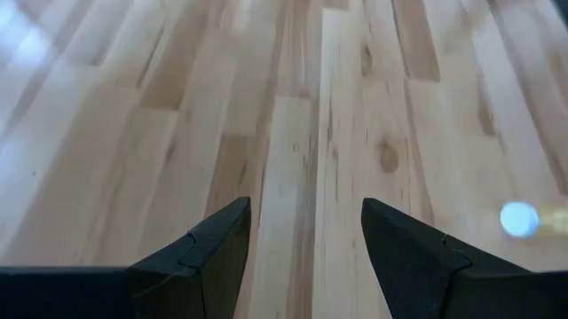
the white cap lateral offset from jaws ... Right by 17.4 cm.
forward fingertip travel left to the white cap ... 10.0 cm.
